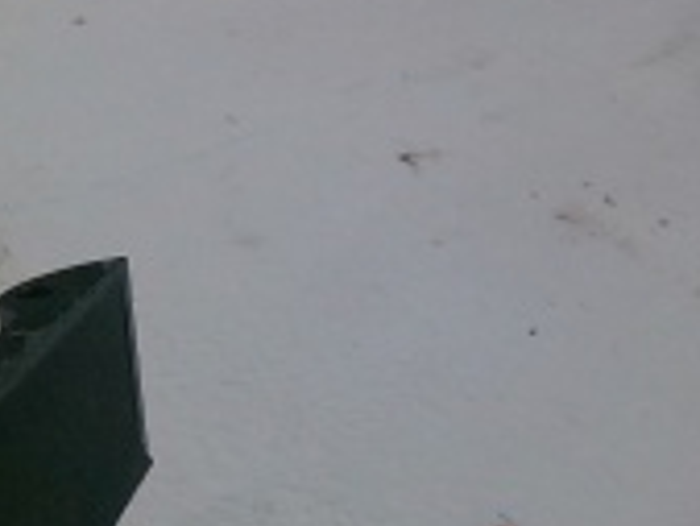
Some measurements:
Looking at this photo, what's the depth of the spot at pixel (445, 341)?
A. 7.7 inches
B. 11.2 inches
A

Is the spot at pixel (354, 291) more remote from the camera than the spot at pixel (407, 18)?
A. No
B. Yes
A

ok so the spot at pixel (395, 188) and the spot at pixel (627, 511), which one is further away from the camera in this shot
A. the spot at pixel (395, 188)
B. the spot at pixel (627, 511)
A

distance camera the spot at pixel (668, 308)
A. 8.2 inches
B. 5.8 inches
A

